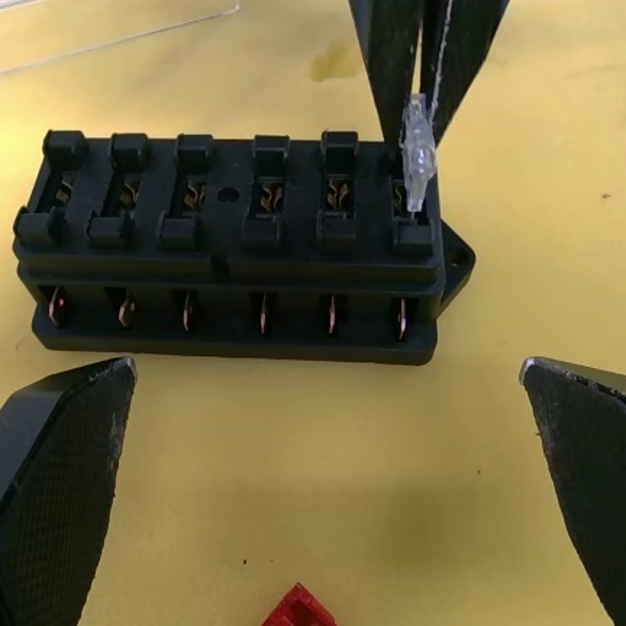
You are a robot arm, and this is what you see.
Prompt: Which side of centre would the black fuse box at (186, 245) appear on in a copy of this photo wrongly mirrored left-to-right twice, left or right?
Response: left

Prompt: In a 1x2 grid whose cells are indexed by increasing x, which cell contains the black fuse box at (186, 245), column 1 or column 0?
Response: column 0

